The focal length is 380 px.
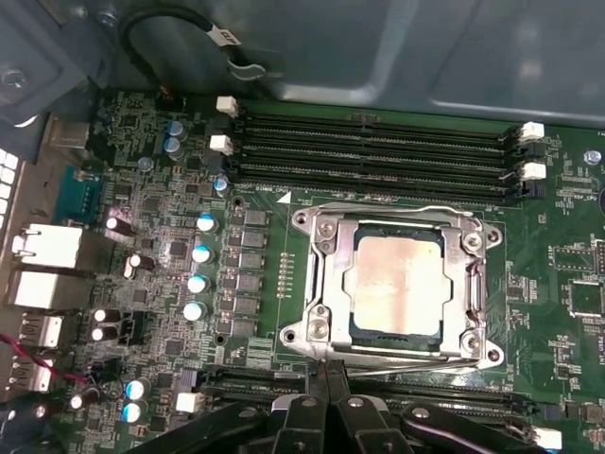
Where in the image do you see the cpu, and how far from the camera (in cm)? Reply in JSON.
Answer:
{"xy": [392, 287], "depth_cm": 17.0}

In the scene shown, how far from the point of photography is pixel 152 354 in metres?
0.172

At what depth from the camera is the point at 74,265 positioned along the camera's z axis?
0.152 m

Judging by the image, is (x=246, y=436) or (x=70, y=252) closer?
(x=246, y=436)

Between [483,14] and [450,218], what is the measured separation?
0.284 feet

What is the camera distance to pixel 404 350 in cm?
17.0

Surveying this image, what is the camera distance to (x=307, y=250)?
18.1 centimetres

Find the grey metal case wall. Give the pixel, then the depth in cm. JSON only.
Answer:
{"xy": [425, 48], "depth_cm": 15.2}

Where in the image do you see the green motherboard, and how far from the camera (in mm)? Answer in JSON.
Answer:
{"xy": [558, 313], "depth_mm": 176}

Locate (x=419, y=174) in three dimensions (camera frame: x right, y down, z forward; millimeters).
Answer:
(59, -28, 186)

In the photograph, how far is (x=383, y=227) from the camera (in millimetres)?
180

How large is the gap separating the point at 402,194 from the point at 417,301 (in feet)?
0.172

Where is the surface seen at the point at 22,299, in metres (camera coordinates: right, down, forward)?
(-0.113, 0.028, 0.150)

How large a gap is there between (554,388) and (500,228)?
3.01 inches

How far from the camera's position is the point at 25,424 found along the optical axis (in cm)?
15.8

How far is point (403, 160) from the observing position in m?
0.190

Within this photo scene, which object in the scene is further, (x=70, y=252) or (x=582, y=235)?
(x=582, y=235)

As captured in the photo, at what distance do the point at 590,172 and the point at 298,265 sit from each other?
0.515 feet

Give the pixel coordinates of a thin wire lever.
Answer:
(378, 211)

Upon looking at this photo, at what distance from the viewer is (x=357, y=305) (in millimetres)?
169

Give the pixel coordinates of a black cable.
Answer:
[168,11]

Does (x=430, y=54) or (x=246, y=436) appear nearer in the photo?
(x=246, y=436)
